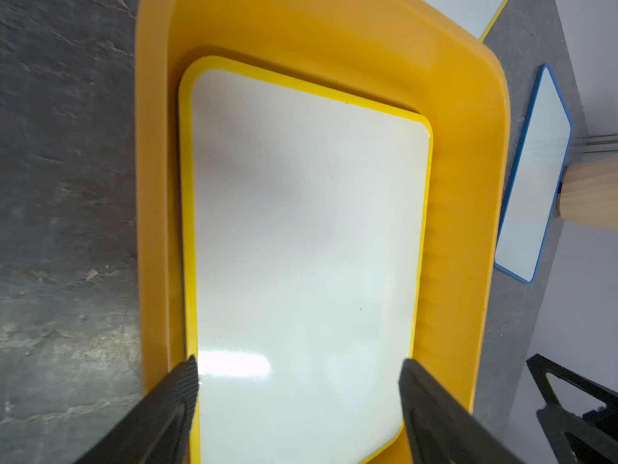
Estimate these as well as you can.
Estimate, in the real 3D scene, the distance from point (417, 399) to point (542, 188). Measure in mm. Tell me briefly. Approximately 563 mm.
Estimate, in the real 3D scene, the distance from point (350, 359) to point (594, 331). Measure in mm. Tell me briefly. Approximately 655 mm.
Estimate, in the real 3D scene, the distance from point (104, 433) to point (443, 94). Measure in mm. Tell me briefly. Approximately 293 mm.
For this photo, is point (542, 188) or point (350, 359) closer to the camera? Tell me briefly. The closer one is point (350, 359).
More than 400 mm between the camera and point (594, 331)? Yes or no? Yes.
